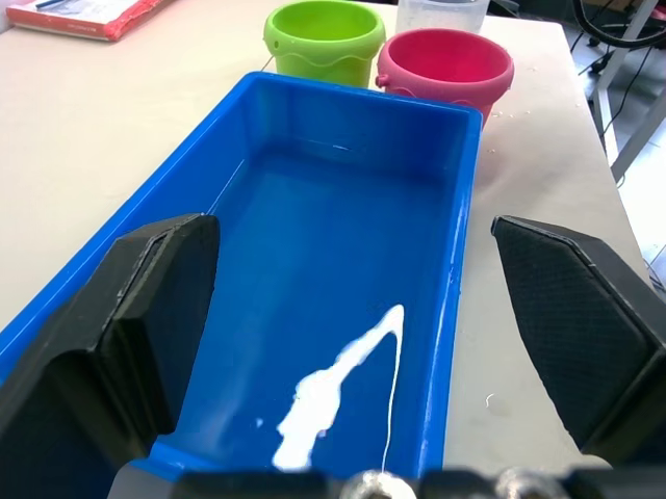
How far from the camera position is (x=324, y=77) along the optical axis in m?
0.36

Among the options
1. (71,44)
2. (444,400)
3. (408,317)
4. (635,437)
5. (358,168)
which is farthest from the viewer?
(71,44)

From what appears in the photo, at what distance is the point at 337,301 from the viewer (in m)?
0.27

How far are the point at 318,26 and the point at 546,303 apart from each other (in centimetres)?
42.6

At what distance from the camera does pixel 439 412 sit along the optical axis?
0.17m

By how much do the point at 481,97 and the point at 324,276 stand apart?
0.20m

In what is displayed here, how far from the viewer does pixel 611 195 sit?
0.37m

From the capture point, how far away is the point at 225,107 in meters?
0.31

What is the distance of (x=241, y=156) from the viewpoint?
13.77 inches

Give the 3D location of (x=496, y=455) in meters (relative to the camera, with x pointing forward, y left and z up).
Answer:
(0.213, -0.086, -0.109)

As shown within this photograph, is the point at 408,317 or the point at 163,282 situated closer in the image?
the point at 163,282

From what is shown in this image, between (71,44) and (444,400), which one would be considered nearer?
(444,400)

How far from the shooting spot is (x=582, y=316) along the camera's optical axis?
6.8 cm

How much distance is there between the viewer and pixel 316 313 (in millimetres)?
265

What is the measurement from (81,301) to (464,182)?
240mm

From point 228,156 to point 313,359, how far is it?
0.582 ft

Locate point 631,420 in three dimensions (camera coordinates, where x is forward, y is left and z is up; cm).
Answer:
(6.2, -4.5, -2.6)

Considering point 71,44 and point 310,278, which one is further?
point 71,44

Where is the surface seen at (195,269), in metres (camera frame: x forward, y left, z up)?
(0.082, 0.028, -0.004)

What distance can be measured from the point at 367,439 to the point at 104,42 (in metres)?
0.65

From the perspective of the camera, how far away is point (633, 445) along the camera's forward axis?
2.45 inches

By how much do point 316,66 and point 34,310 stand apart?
27.9cm

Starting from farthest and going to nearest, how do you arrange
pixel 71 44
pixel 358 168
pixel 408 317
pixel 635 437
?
pixel 71 44
pixel 358 168
pixel 408 317
pixel 635 437
